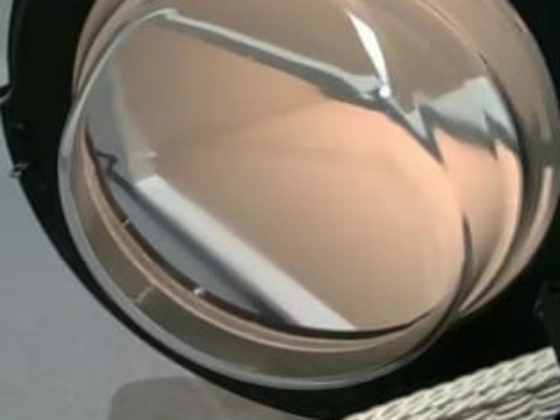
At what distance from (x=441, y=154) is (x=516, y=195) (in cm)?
4.9

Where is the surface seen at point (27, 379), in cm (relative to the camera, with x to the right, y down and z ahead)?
(-35.0, 23.8, 92.9)

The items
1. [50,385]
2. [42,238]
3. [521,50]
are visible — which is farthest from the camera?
[42,238]

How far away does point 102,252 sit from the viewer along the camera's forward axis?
1.438 ft

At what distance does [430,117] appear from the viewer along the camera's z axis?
36.6 cm

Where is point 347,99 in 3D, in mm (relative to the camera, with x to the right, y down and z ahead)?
(34, -56, 369)

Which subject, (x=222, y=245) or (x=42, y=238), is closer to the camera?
(x=222, y=245)

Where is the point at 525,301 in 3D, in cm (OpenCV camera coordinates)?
(14.5, 5.6, 44.4)

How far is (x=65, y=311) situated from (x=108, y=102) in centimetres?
71.4

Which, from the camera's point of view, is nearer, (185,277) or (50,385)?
(185,277)

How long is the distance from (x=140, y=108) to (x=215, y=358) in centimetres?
16.4

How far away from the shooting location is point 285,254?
42.8 cm

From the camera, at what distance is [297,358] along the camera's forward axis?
1.447ft

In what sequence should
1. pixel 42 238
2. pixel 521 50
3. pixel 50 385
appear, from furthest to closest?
pixel 42 238, pixel 50 385, pixel 521 50

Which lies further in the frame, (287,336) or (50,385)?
(50,385)

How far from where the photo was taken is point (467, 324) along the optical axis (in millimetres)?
461

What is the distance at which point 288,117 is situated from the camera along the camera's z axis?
0.38 m

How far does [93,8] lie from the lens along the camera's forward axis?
42.2cm

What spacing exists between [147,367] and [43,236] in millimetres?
432

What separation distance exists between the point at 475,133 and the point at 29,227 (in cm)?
107.0

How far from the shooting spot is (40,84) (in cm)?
46.7

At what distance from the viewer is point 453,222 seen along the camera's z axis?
38.4cm
